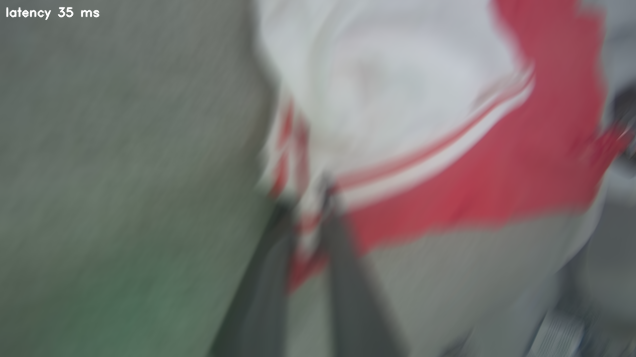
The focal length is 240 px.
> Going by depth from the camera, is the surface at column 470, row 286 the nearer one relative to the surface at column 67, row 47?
no
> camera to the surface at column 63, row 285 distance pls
6.7 centimeters
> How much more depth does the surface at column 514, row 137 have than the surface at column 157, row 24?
10.0 centimeters
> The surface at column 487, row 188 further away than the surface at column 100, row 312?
yes
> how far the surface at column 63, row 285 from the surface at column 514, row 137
24.4 centimeters
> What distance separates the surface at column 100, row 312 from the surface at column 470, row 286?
23.0 centimeters
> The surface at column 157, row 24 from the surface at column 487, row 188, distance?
19.9 centimeters
